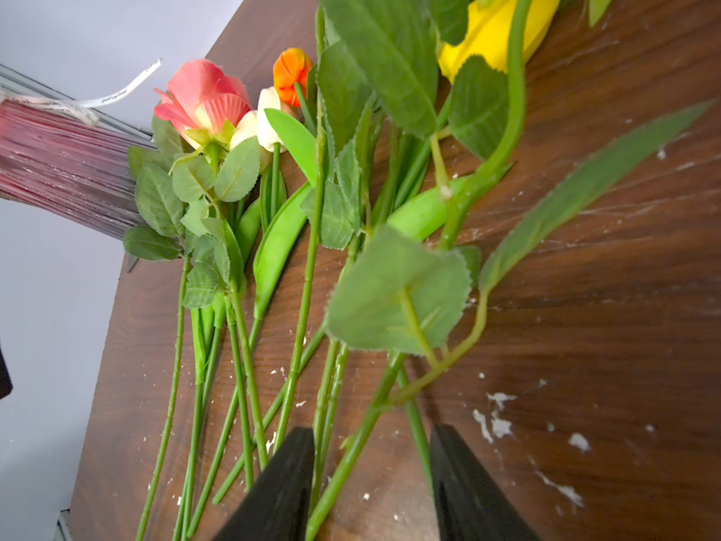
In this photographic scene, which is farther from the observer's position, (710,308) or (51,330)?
(51,330)

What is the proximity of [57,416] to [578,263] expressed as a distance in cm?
82.9

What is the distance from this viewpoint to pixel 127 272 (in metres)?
0.581

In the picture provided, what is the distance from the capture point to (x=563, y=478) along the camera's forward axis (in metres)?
0.097

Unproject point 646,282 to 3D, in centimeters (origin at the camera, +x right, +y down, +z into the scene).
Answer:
(8.7, 0.3, 9.3)

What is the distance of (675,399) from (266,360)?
205 millimetres

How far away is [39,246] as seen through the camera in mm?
563

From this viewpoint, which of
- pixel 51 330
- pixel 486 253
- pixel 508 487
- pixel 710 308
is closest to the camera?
pixel 710 308

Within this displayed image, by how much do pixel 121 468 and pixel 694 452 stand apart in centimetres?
52.1

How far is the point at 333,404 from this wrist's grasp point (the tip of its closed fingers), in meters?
0.070

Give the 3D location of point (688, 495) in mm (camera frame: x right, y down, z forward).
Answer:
(85, 55, 79)

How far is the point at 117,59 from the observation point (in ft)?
1.797

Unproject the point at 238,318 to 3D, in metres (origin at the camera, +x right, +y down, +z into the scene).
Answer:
(-0.094, 0.034, 0.232)

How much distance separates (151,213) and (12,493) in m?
0.635

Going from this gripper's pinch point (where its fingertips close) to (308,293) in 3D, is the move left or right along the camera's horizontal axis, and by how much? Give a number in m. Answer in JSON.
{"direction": "left", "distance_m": 0.032}

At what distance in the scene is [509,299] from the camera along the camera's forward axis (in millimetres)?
118

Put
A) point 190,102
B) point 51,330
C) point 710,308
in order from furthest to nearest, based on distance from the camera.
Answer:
point 51,330, point 190,102, point 710,308

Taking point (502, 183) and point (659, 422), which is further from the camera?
point (502, 183)

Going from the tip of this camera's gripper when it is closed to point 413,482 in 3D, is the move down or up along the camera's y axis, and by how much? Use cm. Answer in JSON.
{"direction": "down", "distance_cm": 3.2}

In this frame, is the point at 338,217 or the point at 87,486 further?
the point at 87,486

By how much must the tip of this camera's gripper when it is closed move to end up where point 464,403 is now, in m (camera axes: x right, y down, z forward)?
(0.042, -0.002, 0.026)

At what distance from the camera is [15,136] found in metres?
0.224

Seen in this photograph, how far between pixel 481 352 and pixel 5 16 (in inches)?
32.26

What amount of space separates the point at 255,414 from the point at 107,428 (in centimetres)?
42.4

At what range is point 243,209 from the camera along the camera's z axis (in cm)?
26.1

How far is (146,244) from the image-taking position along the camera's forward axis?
0.885 ft

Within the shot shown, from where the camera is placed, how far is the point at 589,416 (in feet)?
0.314
